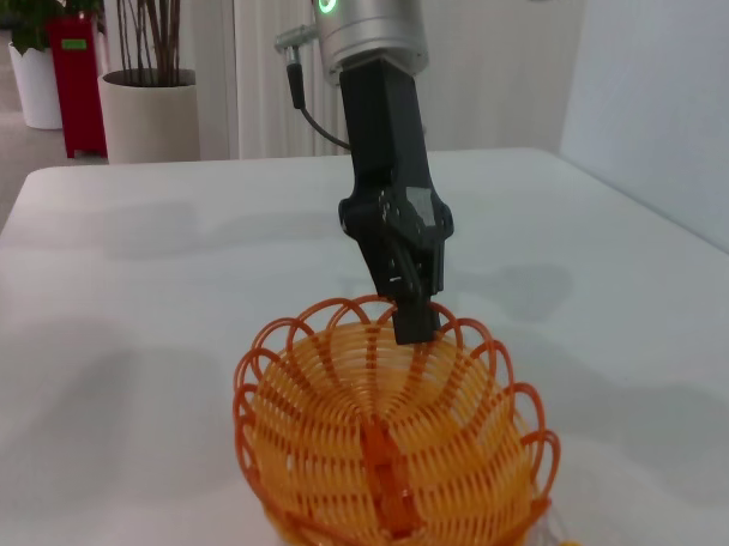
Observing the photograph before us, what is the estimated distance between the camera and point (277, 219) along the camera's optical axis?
2.227ft

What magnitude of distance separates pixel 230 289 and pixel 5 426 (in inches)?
7.59

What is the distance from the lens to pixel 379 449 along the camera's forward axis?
34.7 centimetres

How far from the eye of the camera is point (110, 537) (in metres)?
0.32

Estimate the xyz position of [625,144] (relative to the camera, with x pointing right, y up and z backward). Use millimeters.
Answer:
(281, 139, -787)

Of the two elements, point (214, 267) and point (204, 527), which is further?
point (214, 267)

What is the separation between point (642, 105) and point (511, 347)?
0.41 m

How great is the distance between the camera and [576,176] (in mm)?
829

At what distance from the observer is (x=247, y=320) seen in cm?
50.1

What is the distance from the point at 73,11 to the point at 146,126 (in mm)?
906

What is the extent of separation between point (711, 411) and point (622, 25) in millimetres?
510

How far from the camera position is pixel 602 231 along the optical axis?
2.205ft

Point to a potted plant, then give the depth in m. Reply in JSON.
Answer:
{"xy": [150, 99], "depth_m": 2.191}

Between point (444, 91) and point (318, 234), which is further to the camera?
point (444, 91)

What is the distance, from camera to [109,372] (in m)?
0.44

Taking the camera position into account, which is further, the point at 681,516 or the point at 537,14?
the point at 537,14

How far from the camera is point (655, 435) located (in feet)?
1.30

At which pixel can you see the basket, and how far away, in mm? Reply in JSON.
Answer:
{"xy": [390, 446], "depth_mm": 349}

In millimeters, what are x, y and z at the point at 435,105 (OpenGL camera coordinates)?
(136, 320, -1389)
